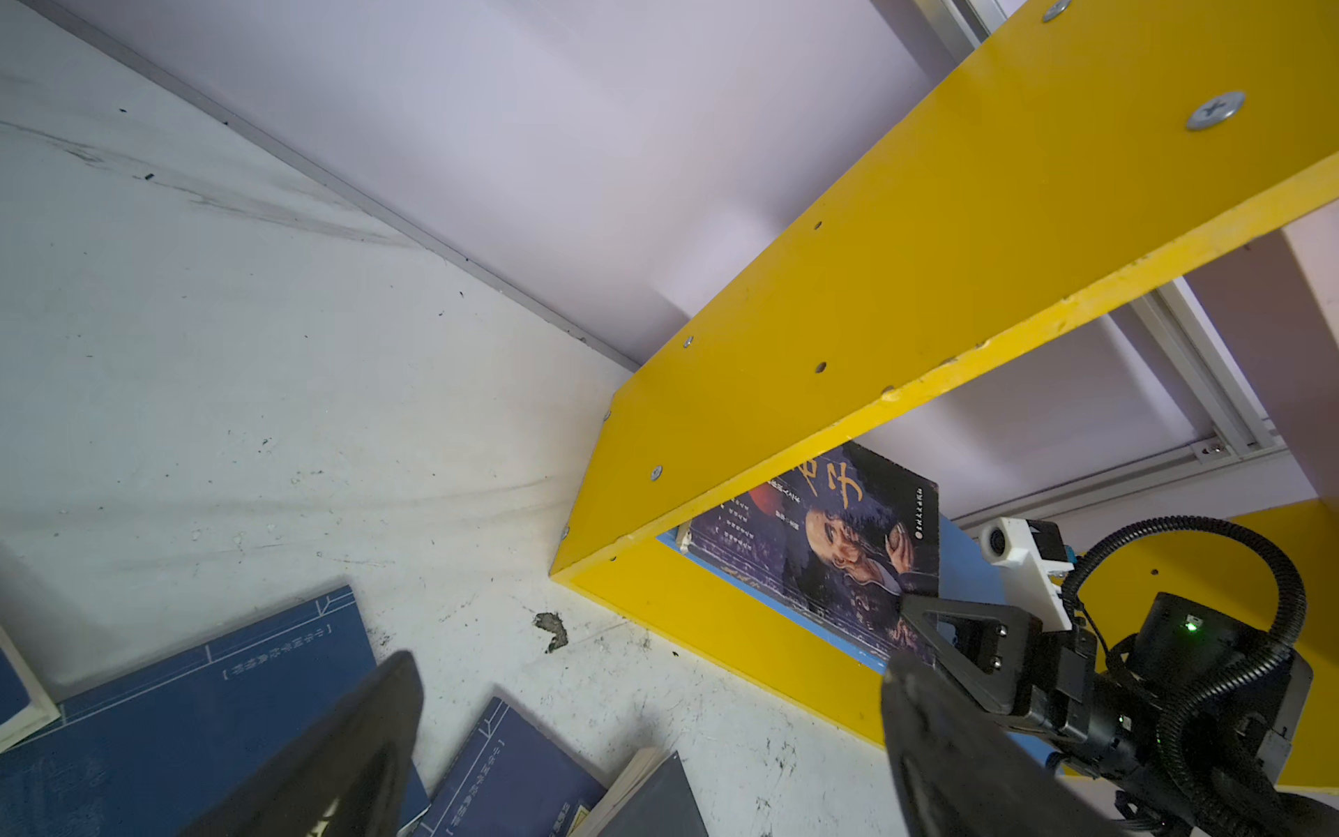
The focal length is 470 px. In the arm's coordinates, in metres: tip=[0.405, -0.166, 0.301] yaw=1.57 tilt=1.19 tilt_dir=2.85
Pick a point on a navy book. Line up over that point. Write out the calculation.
Navy book: pixel (513, 789)
Where the gripper would land: (371, 753)
Error right in the image ≈ 0.085 m
Error up in the image ≈ -0.017 m
Image right, in the arm's axes = (cos(yaw), sin(yaw)) = (cos(1.57), sin(1.57)) = (0.001, 1.000)
Image up, in the arm's axes = (-sin(yaw), cos(yaw)) = (-1.000, 0.001)
Move = error right · image right + error up · image up = 0.085 · (0.001, 1.000) + (-0.017) · (-1.000, 0.001) = (0.017, 0.085) m
Target = tip + move = (0.405, -0.166) + (0.017, 0.085) = (0.422, -0.081) m
Length of the move = √(0.017² + 0.085²) = 0.087 m
Already lined up (within 0.02 m)? 0.087 ≥ 0.02, so no
